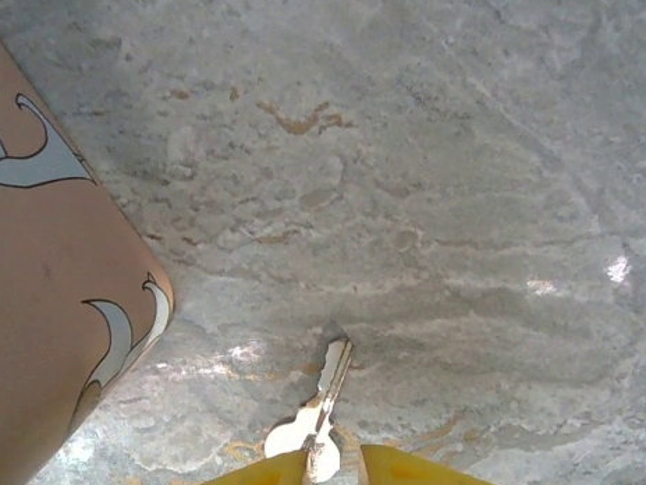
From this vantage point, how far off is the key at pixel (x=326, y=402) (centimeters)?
Approx. 10.8 cm
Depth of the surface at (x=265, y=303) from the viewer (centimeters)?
Approx. 10.3 cm
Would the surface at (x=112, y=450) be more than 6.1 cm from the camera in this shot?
Yes
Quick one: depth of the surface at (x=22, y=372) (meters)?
Approx. 0.064 m
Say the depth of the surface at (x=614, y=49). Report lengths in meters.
Approx. 0.084 m
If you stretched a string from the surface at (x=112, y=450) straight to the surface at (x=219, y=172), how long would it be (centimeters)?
Approx. 6.8 cm
